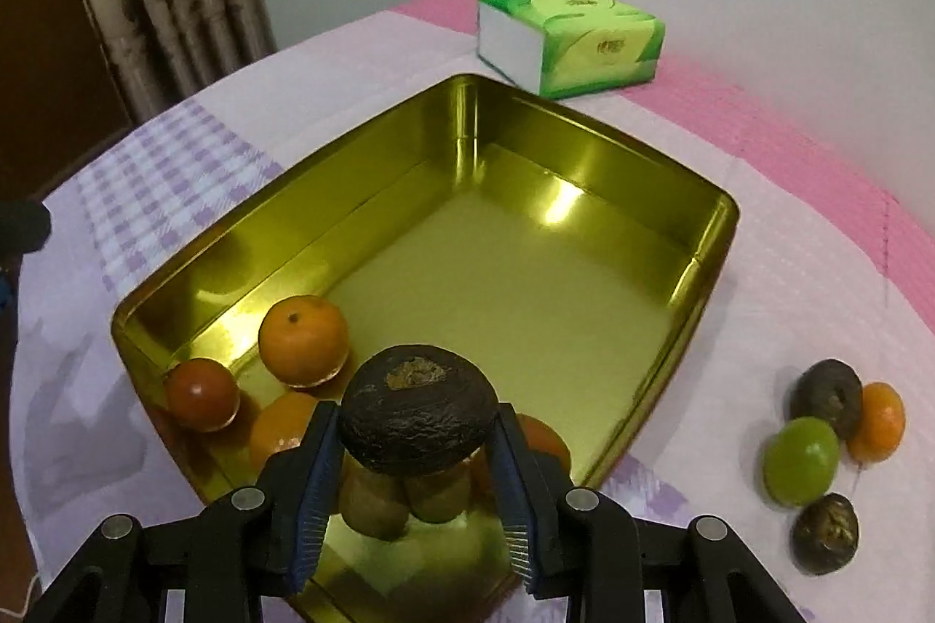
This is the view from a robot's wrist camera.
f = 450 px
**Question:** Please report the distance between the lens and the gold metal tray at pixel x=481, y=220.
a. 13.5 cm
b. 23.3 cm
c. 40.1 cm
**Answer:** b. 23.3 cm

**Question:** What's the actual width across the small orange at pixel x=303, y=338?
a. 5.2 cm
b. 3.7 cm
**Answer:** b. 3.7 cm

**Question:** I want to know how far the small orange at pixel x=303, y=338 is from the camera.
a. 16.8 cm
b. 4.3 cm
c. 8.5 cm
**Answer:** a. 16.8 cm

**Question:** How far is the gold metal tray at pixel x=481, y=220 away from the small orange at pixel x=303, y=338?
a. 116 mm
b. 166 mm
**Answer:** a. 116 mm

